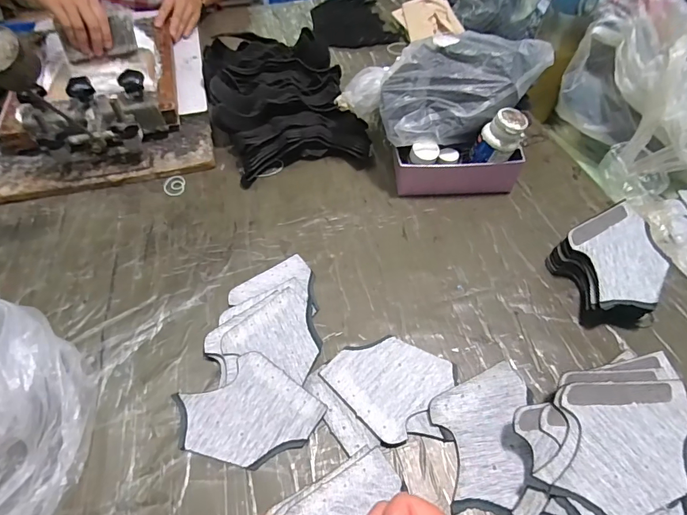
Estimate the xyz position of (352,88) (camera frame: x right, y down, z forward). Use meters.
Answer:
(0.012, -0.240, 0.579)

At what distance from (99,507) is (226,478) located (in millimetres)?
113

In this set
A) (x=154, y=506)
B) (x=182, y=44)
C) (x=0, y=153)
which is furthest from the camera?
(x=182, y=44)

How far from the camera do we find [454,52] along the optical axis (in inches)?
20.77

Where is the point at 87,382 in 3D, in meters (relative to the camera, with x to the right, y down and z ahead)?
(-0.271, 0.132, 0.420)

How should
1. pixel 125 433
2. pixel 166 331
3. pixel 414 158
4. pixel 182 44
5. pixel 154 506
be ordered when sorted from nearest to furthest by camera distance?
pixel 154 506 < pixel 125 433 < pixel 166 331 < pixel 414 158 < pixel 182 44

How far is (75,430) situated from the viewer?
0.374 meters

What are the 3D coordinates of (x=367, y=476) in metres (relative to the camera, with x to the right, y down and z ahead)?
(0.020, 0.195, 0.364)

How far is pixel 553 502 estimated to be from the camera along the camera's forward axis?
34.7 centimetres

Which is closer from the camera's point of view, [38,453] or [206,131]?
[38,453]

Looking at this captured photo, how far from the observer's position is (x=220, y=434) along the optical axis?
39.4cm

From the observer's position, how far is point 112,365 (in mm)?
440

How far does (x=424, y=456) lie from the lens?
385 mm

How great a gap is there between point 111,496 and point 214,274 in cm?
25.3

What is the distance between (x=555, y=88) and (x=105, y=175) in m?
0.748

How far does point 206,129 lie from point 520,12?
70.2 cm

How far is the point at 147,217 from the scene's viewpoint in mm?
581

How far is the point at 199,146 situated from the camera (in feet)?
2.159

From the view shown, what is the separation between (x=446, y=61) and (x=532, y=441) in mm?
451

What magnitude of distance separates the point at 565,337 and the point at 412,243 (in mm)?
207

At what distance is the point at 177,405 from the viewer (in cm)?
41.1

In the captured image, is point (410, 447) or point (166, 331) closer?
point (410, 447)

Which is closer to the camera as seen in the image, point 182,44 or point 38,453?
point 38,453
